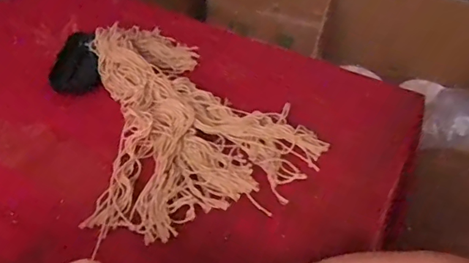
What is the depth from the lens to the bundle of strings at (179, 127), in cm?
52.1
